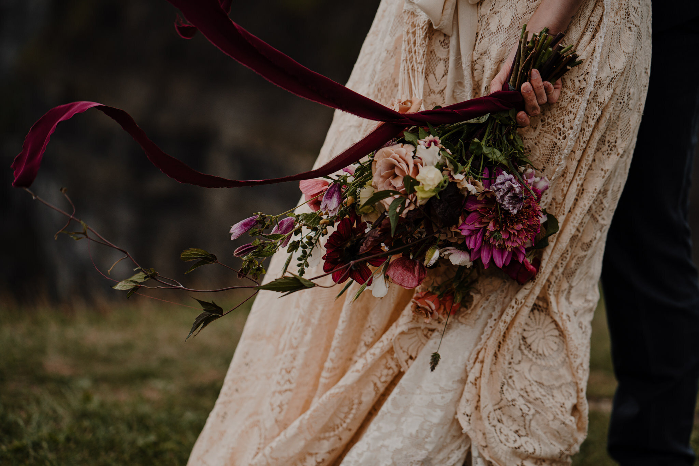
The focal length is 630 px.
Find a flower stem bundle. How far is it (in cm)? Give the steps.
Pixel: (541, 58)
Edges: (510, 70), (572, 47)
Size in pixels = √((572 − 510)² + (70 − 47)²) = 66 px
Actual size ≈ 9.3 cm
Depth = focal length × actual size ÷ size in pixels = 630 × 9.3 ÷ 66 = 88.8 cm
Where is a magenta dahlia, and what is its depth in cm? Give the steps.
Pixel: (499, 228)
Edges: (461, 233), (540, 221)
Size in pixels = √((540 − 461)² + (233 − 221)²) = 80 px
Actual size ≈ 10.8 cm
Depth = focal length × actual size ÷ size in pixels = 630 × 10.8 ÷ 80 = 85.0 cm
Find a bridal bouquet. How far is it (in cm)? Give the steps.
Pixel: (373, 193)
Edges: (17, 184), (545, 188)
Size in pixels = √((545 − 17)² + (188 − 184)²) = 528 px
Actual size ≈ 72.5 cm
Depth = focal length × actual size ÷ size in pixels = 630 × 72.5 ÷ 528 = 86.5 cm
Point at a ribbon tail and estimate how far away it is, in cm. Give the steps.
Pixel: (166, 160)
Edges: (23, 146), (392, 138)
Size in pixels = √((392 − 23)² + (146 − 138)²) = 369 px
Actual size ≈ 48.9 cm
Depth = focal length × actual size ÷ size in pixels = 630 × 48.9 ÷ 369 = 83.5 cm
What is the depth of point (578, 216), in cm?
95.6
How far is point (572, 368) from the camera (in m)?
0.973
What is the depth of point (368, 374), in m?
1.021
